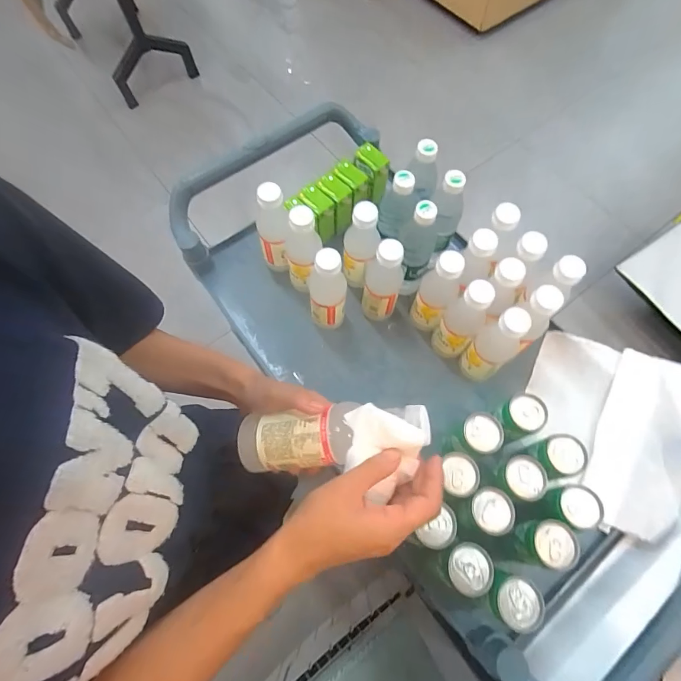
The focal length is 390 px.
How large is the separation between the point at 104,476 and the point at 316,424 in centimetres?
18.7

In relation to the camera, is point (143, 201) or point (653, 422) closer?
point (653, 422)

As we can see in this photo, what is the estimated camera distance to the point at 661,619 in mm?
485

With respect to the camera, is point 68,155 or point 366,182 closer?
point 366,182

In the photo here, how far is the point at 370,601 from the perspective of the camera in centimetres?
125.6

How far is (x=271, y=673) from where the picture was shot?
3.741 ft

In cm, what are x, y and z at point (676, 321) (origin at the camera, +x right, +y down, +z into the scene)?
(129.4, -7.2, 151.3)

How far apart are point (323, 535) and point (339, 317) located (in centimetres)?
45.0

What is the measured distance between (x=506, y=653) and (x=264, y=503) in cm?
36.7

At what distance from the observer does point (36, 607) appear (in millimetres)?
231

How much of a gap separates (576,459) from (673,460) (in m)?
0.250

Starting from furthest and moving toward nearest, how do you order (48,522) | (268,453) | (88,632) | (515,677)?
(515,677), (268,453), (88,632), (48,522)

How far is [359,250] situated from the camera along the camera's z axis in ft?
2.302

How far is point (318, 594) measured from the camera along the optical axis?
1302mm

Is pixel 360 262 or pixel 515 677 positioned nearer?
pixel 515 677

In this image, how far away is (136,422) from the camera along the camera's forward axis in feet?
1.079

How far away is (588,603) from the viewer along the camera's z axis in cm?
61.6

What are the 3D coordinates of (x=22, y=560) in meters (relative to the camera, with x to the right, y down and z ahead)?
(-0.182, 0.126, 0.225)

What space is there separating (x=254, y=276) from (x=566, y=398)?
0.626m

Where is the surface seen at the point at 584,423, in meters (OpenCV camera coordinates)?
(0.410, 0.140, 0.660)

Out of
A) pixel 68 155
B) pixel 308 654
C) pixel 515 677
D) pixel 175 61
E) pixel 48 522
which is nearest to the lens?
pixel 48 522

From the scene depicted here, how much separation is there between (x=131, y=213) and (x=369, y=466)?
186.6 centimetres

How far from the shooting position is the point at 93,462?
10.66 inches
